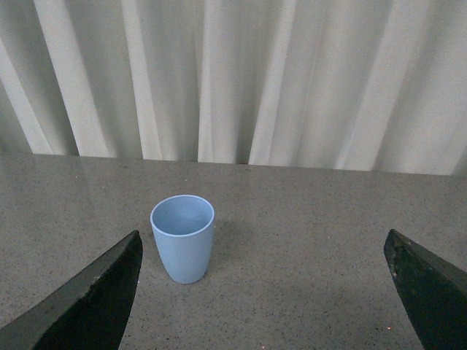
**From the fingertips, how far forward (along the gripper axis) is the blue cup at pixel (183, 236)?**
6.9 inches in the pointing direction.

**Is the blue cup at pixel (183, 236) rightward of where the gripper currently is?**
No

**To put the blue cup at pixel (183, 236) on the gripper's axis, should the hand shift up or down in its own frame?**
The gripper should go down.

